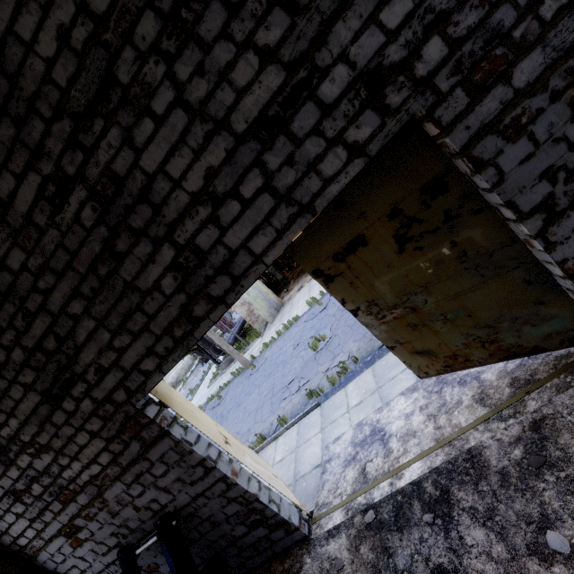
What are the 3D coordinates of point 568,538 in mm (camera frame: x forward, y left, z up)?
(2801, -2744, -2455)

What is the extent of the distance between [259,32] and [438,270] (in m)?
3.61

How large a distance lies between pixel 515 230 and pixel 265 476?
228 inches

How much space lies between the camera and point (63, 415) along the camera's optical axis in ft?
15.6

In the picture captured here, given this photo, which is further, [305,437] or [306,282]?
[306,282]

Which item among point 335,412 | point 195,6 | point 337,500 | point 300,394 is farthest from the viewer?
point 300,394

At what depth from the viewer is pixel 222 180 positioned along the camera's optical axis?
3305 millimetres

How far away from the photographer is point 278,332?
59.3 feet

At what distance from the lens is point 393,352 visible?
18.5 feet

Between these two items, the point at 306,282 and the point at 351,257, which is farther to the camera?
the point at 306,282

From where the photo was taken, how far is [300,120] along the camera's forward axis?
3.03 meters

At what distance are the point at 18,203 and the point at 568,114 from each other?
20.4 feet

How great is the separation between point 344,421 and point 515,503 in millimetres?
4322

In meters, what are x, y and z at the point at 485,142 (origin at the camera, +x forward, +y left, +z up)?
(2.93, -2.03, 1.48)

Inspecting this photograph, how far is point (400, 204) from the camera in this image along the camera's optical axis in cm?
382

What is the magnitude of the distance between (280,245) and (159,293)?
178 centimetres

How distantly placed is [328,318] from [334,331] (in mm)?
1595

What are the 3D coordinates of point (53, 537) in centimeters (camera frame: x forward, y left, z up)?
(589, 479, -514)

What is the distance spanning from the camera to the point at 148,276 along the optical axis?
3.79m

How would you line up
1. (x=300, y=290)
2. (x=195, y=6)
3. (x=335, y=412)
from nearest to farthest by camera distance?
(x=195, y=6), (x=335, y=412), (x=300, y=290)

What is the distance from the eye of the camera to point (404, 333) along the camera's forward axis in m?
5.21

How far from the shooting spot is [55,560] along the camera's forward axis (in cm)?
616
